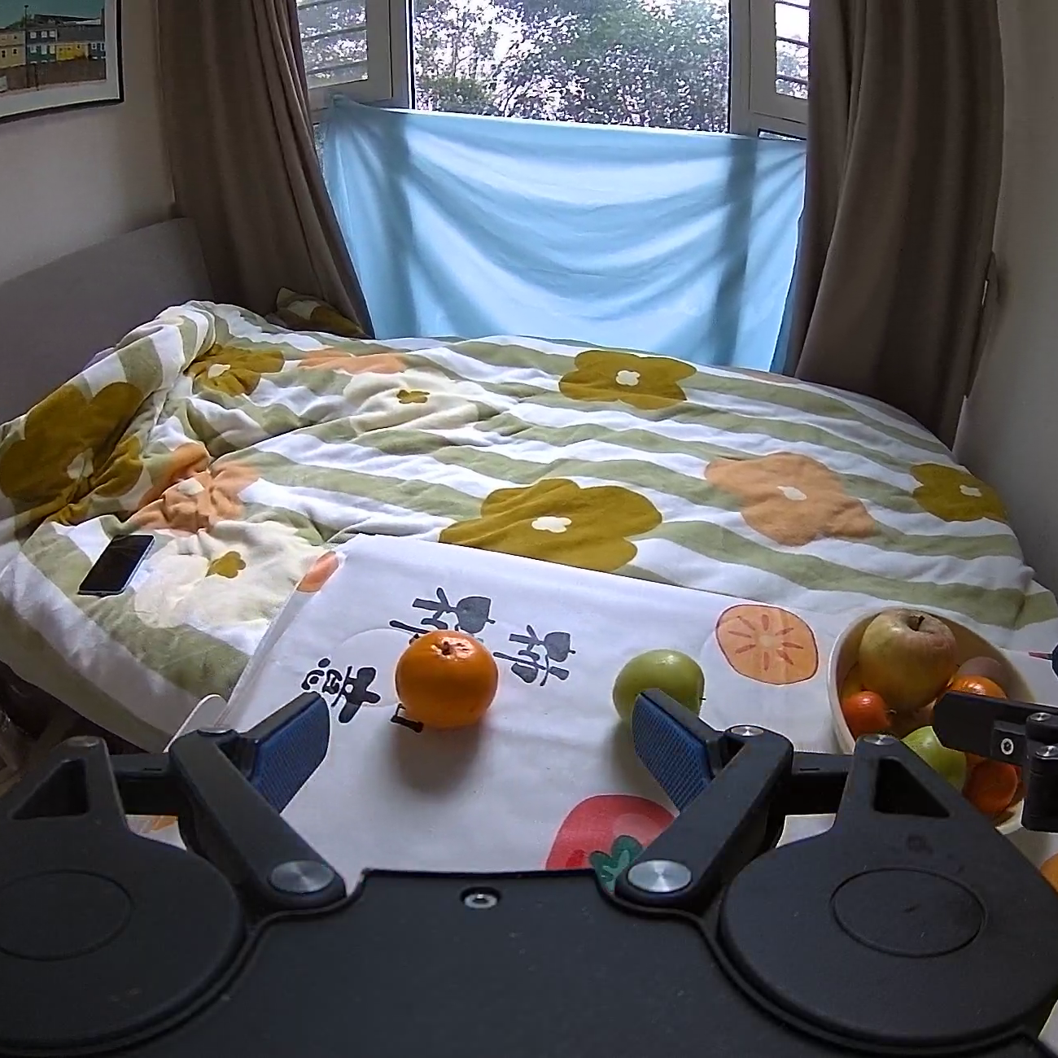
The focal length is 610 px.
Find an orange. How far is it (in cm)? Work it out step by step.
Position in the image: (447, 678)
Edges: (394, 679), (498, 684)
Span in the image = sqrt((498 - 394)**2 + (684 - 679)**2) = 104 px
Real span ~ 6.0 cm
Depth = focal length * real span / span in the image = 610 * 6.0 / 104 = 35.2 cm
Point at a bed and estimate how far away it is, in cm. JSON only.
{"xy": [573, 456], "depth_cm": 97.0}
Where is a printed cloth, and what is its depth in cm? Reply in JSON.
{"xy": [410, 806], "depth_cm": 31.6}
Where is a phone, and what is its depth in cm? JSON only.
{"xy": [117, 564], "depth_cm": 77.3}
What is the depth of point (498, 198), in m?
1.401
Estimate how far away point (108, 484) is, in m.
0.851
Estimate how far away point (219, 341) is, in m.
1.295
